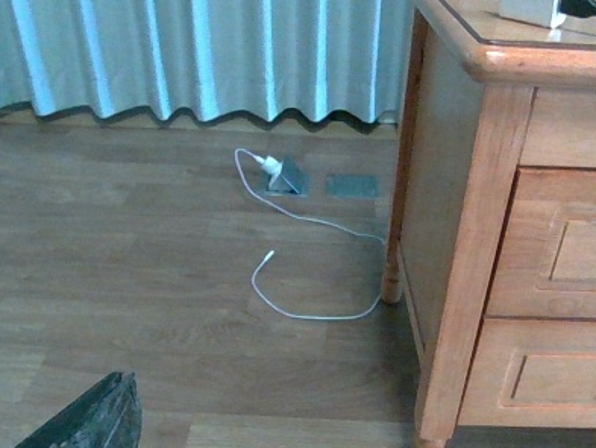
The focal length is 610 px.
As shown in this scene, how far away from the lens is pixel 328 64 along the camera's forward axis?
5.294ft

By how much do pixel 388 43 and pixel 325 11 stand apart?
0.179 meters

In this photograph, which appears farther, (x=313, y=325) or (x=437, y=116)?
(x=313, y=325)

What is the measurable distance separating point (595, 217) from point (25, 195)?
3.890ft

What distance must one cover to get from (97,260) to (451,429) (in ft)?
2.390

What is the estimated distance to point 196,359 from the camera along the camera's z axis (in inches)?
34.98

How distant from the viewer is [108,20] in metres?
1.587

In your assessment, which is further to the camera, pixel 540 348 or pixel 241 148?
pixel 241 148

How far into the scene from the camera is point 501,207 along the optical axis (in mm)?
491

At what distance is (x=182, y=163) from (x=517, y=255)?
1092 millimetres

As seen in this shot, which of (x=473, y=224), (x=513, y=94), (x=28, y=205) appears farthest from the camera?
(x=28, y=205)

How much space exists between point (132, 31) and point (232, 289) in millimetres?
877

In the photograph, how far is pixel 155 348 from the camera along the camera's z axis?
90.8 cm

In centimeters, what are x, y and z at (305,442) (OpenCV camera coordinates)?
(1.0, 27.8, 74.9)

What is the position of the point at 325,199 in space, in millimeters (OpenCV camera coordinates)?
(61, -51, 1331)

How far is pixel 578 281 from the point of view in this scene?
52.7 centimetres

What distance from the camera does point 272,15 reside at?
1.558 metres

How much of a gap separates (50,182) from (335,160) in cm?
66.6

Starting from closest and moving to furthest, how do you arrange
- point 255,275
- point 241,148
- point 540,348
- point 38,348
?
point 540,348 → point 38,348 → point 255,275 → point 241,148

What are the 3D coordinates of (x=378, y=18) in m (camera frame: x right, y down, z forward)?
(0.200, -0.503, 1.533)

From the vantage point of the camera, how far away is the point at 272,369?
0.869m

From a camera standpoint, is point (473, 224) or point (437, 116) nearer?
point (473, 224)

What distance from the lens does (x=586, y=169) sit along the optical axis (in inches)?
18.70
